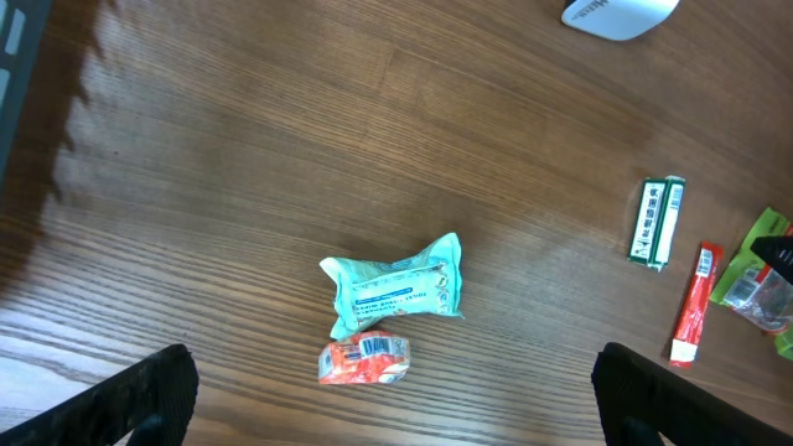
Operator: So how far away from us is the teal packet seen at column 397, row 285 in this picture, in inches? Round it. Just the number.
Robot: 13
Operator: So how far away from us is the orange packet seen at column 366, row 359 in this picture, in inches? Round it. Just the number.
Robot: 13
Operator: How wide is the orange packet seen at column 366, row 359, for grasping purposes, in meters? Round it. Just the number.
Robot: 0.04
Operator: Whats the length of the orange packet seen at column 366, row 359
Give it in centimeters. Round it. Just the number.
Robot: 8
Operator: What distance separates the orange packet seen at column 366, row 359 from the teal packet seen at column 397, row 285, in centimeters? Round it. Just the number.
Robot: 7
